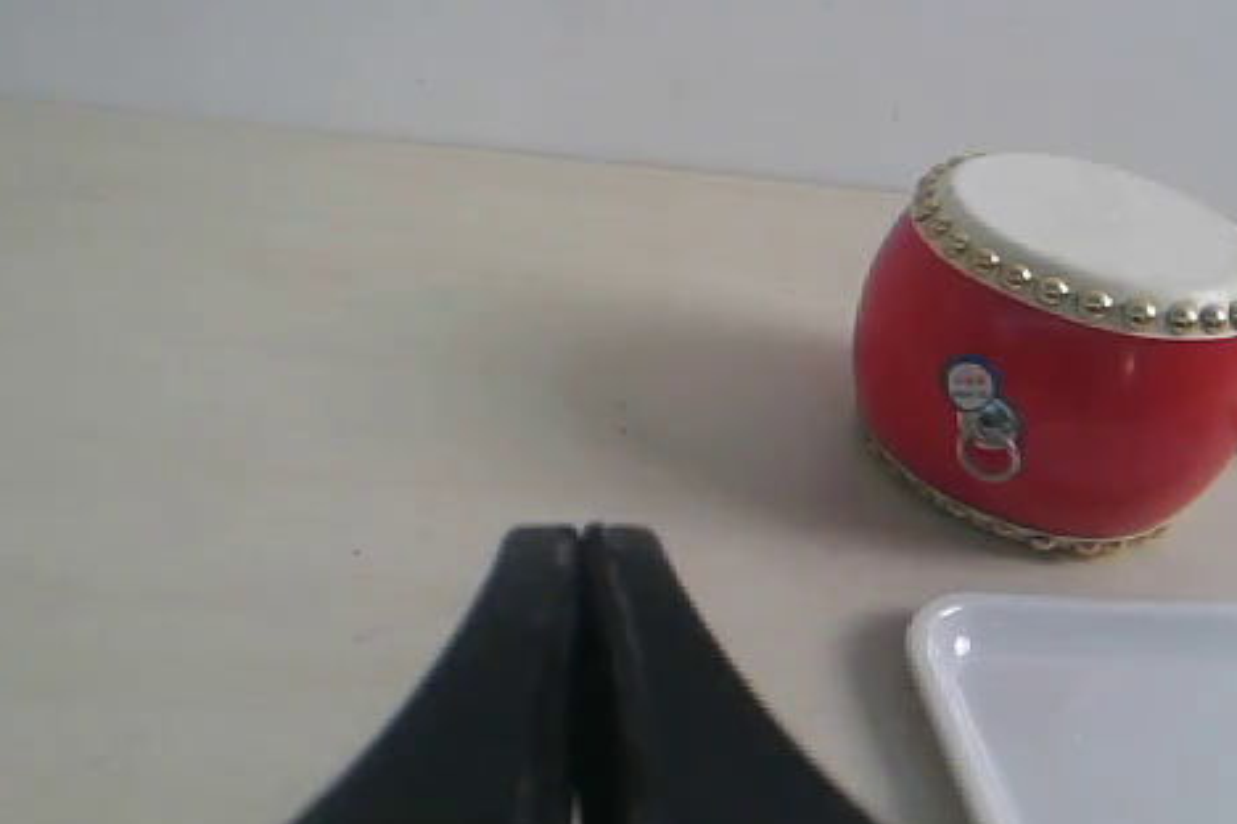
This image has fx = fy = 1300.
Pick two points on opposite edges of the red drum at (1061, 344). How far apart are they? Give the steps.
True size ≈ 15.0 cm
Endpoints: (988, 527), (1129, 176)
Apparent size = √((1129 - 988)² + (527 - 176)²) = 378 px
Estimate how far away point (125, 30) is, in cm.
67.9
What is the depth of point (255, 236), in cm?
62.7
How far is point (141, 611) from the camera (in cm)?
40.0
